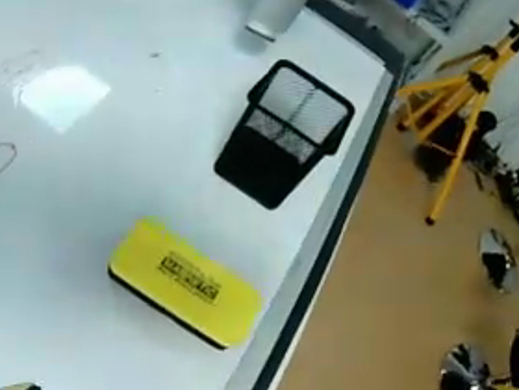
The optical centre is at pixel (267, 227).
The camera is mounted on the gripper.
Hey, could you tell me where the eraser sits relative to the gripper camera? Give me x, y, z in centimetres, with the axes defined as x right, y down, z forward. (-5.5, 4.1, 26.9)
